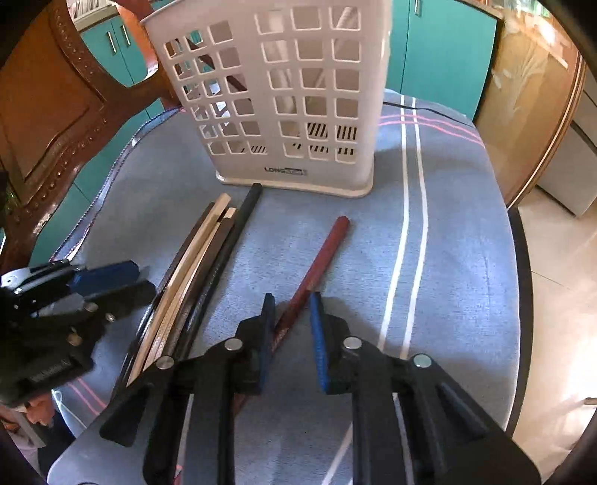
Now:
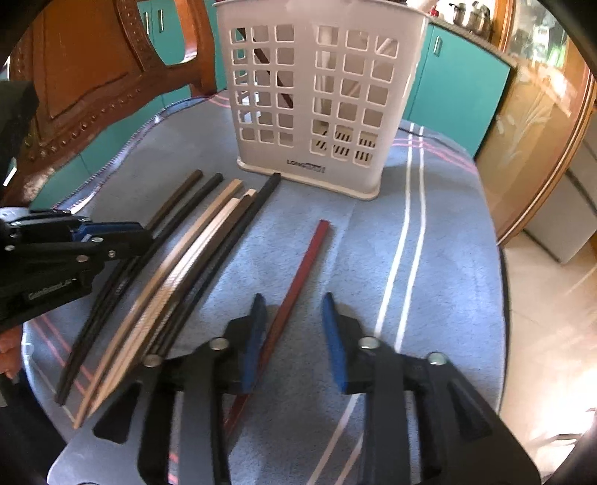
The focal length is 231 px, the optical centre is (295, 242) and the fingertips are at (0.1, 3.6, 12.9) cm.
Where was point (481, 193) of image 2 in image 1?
[487, 165]
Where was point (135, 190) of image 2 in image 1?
[122, 226]
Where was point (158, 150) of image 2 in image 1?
[136, 178]
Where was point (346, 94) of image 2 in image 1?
[311, 86]
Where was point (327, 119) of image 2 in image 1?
[294, 118]
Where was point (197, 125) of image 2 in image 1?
[172, 142]
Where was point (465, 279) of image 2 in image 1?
[476, 281]
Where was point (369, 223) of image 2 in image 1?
[365, 225]
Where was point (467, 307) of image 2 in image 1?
[478, 315]
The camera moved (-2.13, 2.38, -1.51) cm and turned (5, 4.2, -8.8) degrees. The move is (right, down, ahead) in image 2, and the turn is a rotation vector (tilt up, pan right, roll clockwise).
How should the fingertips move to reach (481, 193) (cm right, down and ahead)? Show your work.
In image 1: (487, 165)
Lens distortion: too large to triangulate
Estimated depth ≈ 18.1 cm
Right of the camera ≈ 19.7 cm
Down from the camera ≈ -5.2 cm
Offset = (right, down, depth) − fingertips = (19.7, -5.2, 18.1) − (0.1, 3.6, 12.9) = (19.6, -8.8, 5.2) cm
Between the fingers? no
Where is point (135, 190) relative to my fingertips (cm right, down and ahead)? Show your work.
In image 1: (122, 226)
Lens distortion: too large to triangulate
Estimated depth ≈ 17.7 cm
Right of the camera ≈ -15.2 cm
Down from the camera ≈ -4.9 cm
Offset = (right, down, depth) − fingertips = (-15.2, -4.9, 17.7) − (0.1, 3.6, 12.9) = (-15.3, -8.5, 4.8) cm
Between the fingers? no
